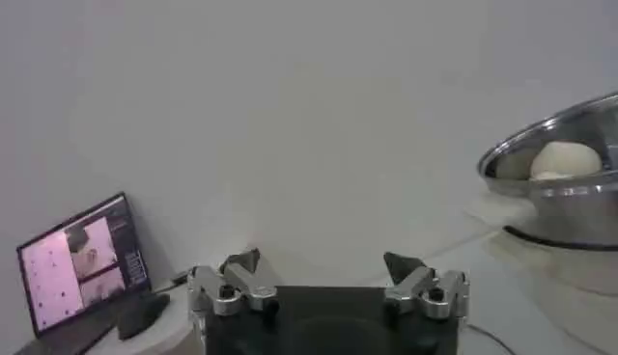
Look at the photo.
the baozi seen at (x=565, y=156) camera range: 41.1 centimetres
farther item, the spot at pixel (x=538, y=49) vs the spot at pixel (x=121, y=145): The spot at pixel (x=121, y=145)
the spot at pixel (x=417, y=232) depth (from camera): 70.7 centimetres
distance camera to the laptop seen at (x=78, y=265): 79.0 centimetres
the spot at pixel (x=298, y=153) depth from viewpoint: 71.4 centimetres
